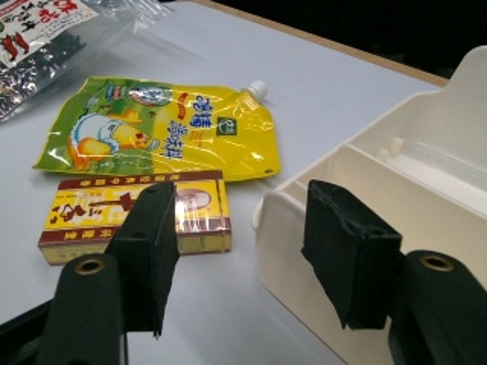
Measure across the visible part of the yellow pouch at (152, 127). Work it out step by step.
True size ≈ 20.0 cm
Opposite edges: (54, 124), (274, 132)
Size in pixels = sqrt((274 - 54)^2 + (132 - 124)^2) = 220 px
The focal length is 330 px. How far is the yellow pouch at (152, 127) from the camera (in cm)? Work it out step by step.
Depth = focal length * true size / size in pixels = 330 * 20.0 / 220 = 30.0 cm
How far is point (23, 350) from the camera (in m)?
0.062
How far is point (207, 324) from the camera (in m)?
0.189
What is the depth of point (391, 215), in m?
0.198
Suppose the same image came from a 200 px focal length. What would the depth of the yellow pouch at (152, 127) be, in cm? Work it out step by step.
Depth = focal length * true size / size in pixels = 200 * 20.0 / 220 = 18.2 cm
